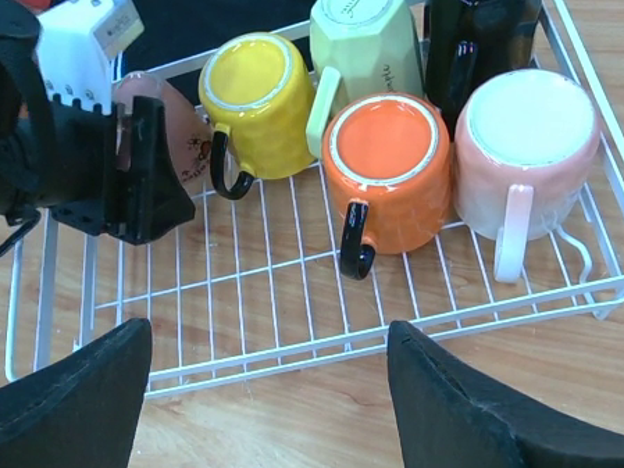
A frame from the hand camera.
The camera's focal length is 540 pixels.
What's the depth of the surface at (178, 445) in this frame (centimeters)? 43.0
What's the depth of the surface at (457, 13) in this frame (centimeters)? 37.0
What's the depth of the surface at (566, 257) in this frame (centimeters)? 42.9
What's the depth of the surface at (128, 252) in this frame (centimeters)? 52.1
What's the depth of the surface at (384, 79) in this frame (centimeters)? 39.3
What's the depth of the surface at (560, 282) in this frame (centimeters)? 42.2
